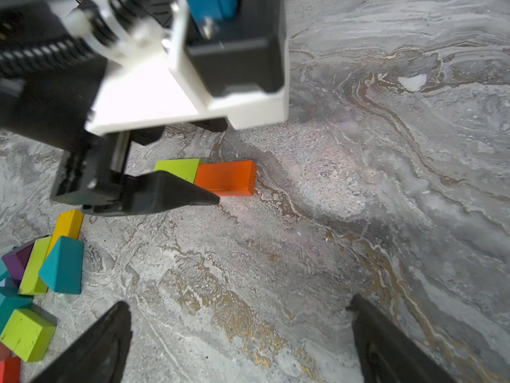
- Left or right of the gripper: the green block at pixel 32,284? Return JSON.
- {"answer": "left"}
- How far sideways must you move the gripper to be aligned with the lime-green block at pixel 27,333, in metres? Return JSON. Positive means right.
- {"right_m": -0.222}
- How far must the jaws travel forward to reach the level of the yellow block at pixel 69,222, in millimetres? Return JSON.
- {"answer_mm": 187}
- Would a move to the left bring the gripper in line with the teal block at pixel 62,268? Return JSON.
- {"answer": true}
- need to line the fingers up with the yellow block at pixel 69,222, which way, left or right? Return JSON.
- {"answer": "left"}
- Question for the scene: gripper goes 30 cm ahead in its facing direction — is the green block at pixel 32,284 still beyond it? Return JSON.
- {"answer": false}
